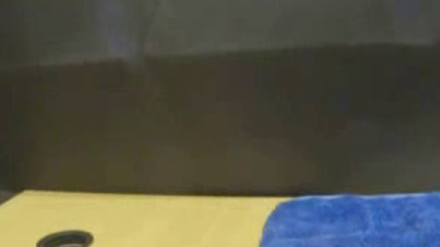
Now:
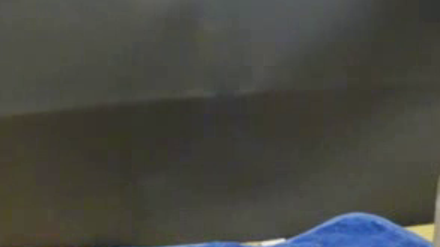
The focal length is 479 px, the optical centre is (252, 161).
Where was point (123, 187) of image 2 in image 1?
[333, 134]
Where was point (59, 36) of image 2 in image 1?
out of view
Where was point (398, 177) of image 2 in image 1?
out of view
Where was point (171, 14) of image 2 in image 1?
out of view
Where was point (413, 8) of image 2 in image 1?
out of view
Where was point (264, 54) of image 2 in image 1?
out of view
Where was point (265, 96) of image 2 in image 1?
out of view
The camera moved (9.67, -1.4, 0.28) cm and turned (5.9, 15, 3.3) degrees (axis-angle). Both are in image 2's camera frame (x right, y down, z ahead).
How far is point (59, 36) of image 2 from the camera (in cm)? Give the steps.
Same point in image 1: out of view, so can't triangulate
Depth ≈ 48.6 cm
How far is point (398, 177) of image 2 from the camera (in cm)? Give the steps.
Same point in image 1: out of view, so can't triangulate
Depth ≈ 58.5 cm
